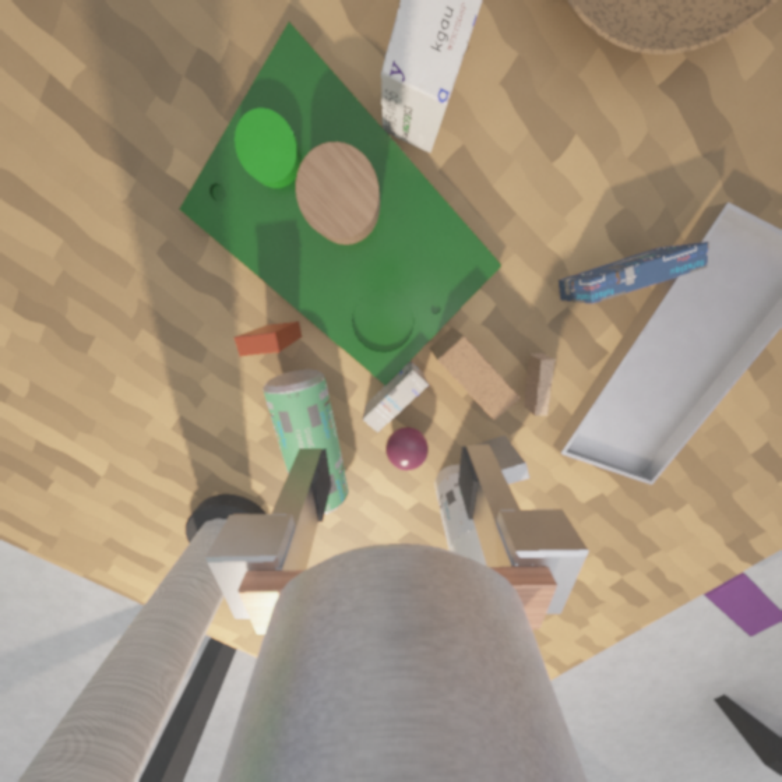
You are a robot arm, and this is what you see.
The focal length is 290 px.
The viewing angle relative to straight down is 21°.
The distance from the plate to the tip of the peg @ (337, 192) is 3.3 cm.
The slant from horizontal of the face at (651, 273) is 0°.
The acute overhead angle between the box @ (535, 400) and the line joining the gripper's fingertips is 88°.
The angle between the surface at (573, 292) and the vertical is 0°.
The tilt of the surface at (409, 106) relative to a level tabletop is 90°.
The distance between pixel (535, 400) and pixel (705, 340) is 17.0 cm.
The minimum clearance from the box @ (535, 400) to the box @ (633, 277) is 4.9 cm.
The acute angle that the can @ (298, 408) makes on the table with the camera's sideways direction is 83°.
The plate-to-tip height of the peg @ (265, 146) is 1.3 cm.
